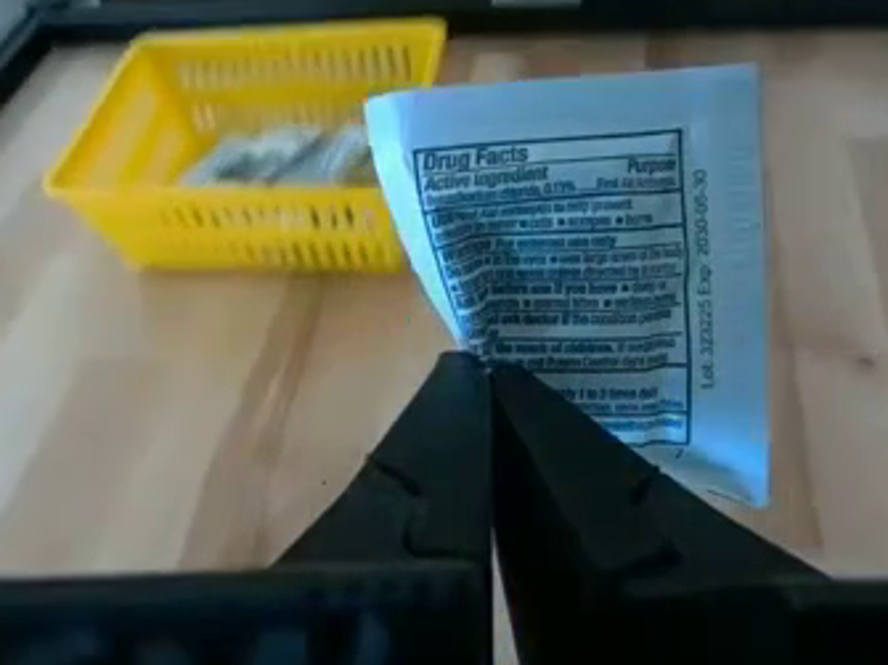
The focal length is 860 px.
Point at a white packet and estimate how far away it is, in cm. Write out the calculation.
Position in the image: (605, 260)
Edge pixels: (436, 308), (767, 285)
Size in pixels = sqrt((767 - 436)^2 + (308 - 285)^2) = 332 px
Physical size: about 4.2 cm
Distance from the camera = focal length * physical size / size in pixels = 860 * 4.2 / 332 = 10.9 cm
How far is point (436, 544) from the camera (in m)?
0.062
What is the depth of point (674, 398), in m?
0.110
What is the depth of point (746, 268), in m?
0.107
